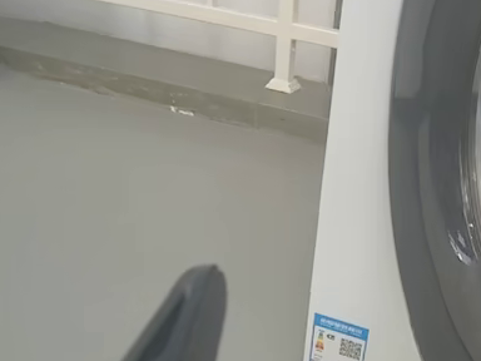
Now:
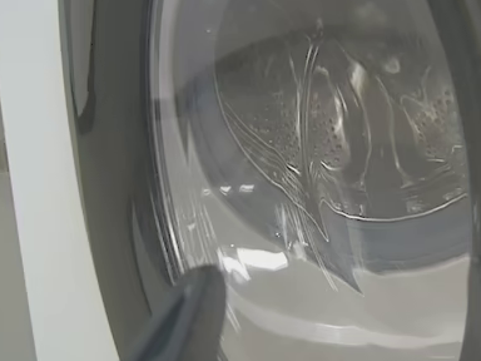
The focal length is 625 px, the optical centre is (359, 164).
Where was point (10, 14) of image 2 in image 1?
out of view
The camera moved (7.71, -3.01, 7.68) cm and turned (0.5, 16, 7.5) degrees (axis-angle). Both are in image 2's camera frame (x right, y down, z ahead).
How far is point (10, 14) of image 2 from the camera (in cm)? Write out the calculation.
In image 1: out of view, so can't triangulate
Estimated depth ≈ 43.5 cm
